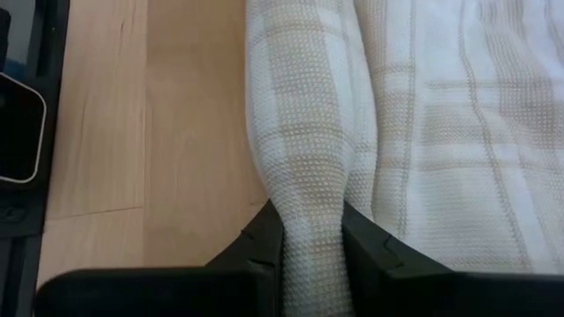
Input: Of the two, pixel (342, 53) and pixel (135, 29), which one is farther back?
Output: pixel (135, 29)
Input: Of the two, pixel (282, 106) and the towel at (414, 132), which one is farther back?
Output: towel at (414, 132)
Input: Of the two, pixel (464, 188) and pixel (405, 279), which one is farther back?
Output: pixel (464, 188)
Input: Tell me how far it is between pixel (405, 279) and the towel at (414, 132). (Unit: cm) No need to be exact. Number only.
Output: 8
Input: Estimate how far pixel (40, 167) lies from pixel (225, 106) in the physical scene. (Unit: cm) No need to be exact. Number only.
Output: 8
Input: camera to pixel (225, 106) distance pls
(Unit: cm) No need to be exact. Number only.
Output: 12
